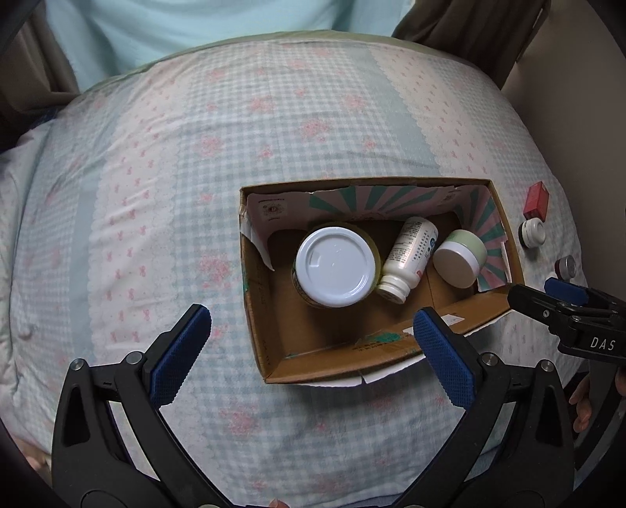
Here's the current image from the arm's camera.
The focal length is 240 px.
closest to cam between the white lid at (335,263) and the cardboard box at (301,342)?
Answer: white lid
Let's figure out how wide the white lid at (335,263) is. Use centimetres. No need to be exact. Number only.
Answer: 7
